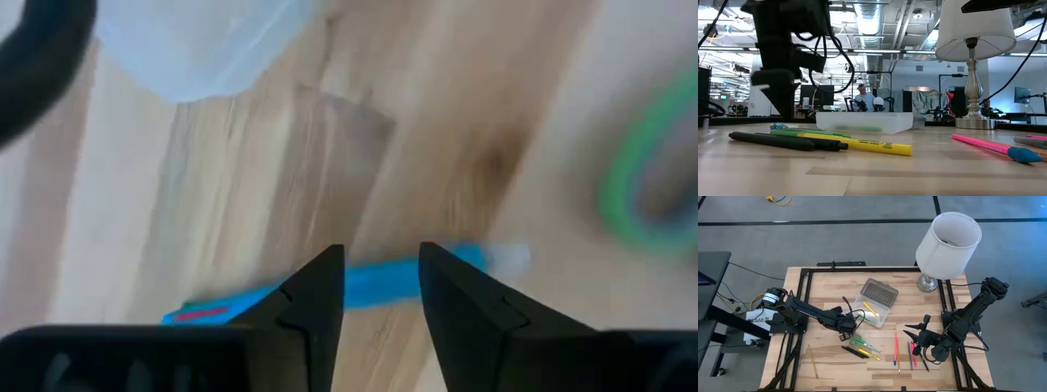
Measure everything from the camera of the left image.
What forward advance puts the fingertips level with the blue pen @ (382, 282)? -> 21mm
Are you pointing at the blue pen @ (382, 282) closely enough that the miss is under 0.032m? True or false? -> True
